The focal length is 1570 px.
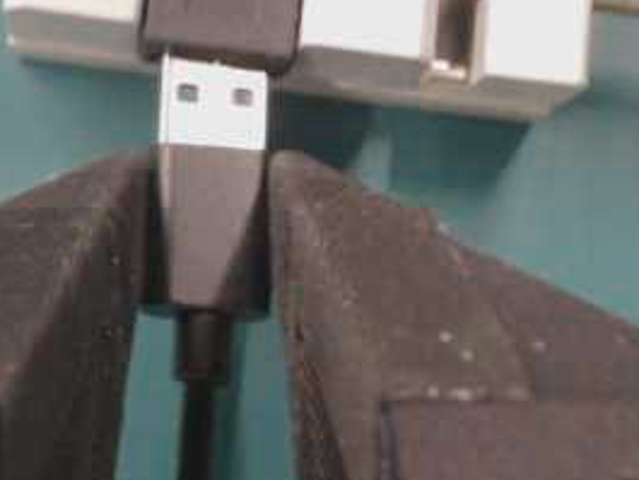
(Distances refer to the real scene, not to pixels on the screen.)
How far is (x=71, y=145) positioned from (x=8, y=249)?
0.06 meters

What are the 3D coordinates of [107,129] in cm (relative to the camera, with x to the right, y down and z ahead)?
(-2.5, -1.3, 18.1)

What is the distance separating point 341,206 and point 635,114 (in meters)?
0.06

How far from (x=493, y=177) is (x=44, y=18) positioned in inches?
2.30

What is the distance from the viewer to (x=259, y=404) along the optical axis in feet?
0.59

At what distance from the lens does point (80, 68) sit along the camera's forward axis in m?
0.18

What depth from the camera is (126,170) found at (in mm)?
156

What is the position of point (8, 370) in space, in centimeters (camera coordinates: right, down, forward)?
(-1.8, 0.8, 9.1)

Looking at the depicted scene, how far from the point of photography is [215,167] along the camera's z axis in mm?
171

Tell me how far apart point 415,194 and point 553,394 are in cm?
9.6

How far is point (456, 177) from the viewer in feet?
0.61

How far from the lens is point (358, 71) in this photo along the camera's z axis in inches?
6.62

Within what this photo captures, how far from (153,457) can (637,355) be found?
0.09 m

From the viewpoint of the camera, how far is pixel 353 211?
137mm

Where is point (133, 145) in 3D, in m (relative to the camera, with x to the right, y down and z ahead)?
(-0.022, -0.011, 0.181)

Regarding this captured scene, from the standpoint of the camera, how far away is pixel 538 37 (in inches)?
6.58

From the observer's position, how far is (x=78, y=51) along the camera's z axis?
0.17 metres

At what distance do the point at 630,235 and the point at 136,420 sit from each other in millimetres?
63
